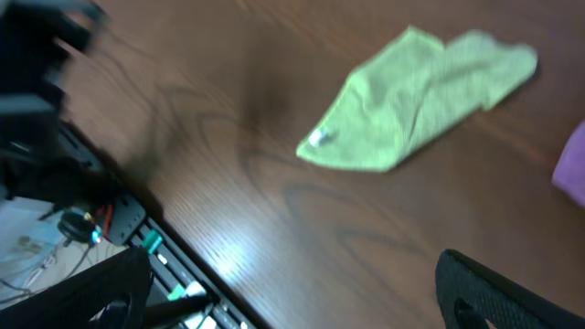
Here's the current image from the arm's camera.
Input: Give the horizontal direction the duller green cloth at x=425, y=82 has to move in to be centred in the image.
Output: left
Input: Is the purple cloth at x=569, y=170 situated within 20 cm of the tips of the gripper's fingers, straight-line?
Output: no
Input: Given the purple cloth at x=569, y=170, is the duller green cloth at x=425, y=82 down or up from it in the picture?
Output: up
